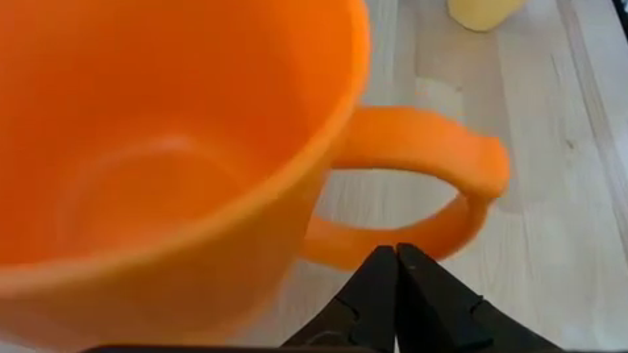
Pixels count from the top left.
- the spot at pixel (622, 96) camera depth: 45 cm.
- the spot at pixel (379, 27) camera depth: 44 cm.
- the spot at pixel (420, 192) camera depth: 34 cm.
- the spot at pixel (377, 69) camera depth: 41 cm.
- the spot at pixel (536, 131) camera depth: 40 cm.
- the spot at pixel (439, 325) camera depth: 6 cm.
